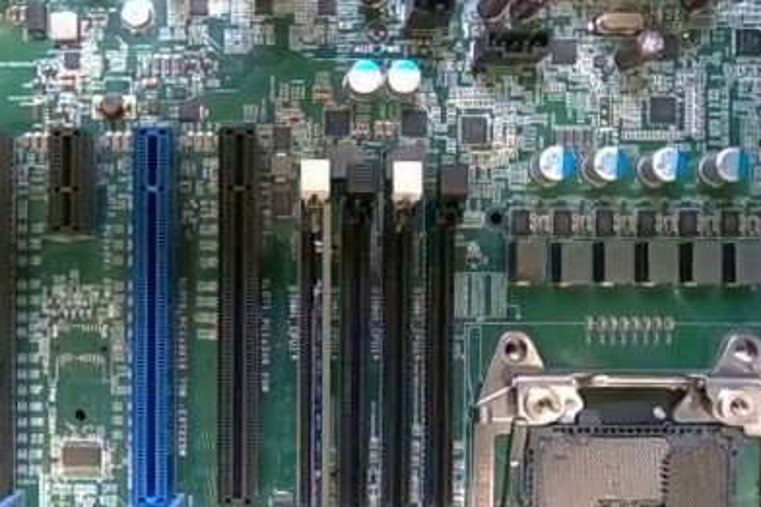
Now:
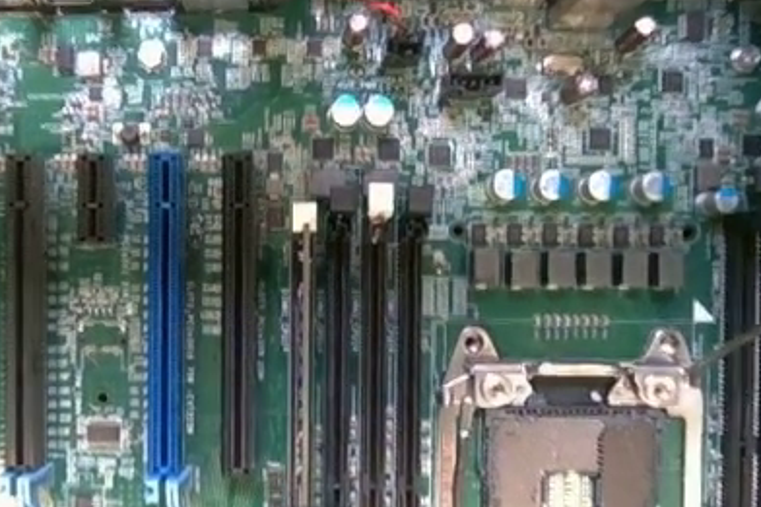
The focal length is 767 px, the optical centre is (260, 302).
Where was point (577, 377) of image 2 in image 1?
[637, 390]
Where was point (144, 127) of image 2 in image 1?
[129, 99]
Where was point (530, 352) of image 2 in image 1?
[582, 361]
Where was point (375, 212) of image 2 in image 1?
[400, 195]
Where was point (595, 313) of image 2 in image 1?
[657, 315]
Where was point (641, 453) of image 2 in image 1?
[713, 479]
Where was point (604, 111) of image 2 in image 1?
[668, 78]
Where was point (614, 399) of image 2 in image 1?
[681, 415]
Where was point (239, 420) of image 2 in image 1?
[240, 441]
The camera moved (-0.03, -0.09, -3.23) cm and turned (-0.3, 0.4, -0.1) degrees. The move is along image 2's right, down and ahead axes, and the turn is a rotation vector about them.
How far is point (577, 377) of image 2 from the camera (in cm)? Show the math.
Match in image 1: (637, 390)
Lens distortion: small
Corrected for the turn = (637, 390) rotated by (0.3, -0.4, 0.1) degrees = (630, 386)
Shift in x = 630 - 577 = 53 px
Pixels from centre = 630 - 260 = 370 px
Depth = (focal length · move right - pixels from centre · move ahead) / shift = (767 · (-0.03) - 370 · (-3.23)) / 53 = (-23.01 - (-1195.1)) / 53 = 1172.09 / 53 = 22.1 cm
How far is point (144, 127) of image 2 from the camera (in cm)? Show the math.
Match in image 1: (129, 99)
Lens distortion: small
Corrected for the turn = (129, 99) rotated by (0.3, -0.4, 0.1) degrees = (124, 94)
Shift in y = 94 - 127 = -33 px
Pixels from centre = 94 - 302 = -208 px
Depth = (focal length · move down - pixels from centre · move ahead) / shift = (767 · (-0.09) - (-208) · (-3.23)) / (-33) = (-69.03 - 671.84) / (-33) = -740.87 / (-33) = 22.5 cm
